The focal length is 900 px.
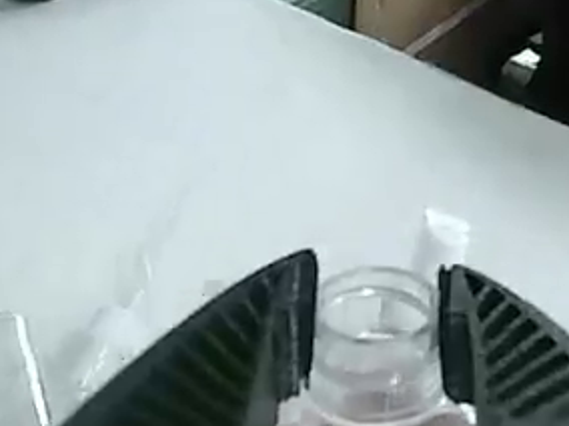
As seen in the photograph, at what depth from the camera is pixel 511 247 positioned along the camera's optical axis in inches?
20.18

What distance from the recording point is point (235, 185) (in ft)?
1.803

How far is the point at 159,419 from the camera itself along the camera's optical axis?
3.83 inches

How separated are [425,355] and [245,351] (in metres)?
0.047

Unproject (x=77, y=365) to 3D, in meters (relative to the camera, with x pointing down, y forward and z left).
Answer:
(0.068, 0.437, 0.092)

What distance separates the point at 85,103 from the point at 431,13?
1364 millimetres

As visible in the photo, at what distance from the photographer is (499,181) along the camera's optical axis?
1.834 ft

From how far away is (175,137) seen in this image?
0.583m

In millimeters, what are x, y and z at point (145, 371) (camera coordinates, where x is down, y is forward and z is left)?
(17, 105, 15)

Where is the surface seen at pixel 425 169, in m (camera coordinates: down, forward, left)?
(-0.027, 0.567, -0.089)

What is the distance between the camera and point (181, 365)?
0.347 ft

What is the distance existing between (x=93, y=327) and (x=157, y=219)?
85 mm

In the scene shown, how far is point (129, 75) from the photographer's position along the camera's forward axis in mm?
633

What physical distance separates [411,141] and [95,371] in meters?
0.256

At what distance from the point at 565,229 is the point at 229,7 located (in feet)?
1.080

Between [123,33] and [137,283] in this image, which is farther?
[123,33]

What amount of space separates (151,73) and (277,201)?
158 millimetres

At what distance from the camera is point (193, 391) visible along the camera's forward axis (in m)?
0.101

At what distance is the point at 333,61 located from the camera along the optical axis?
0.657m
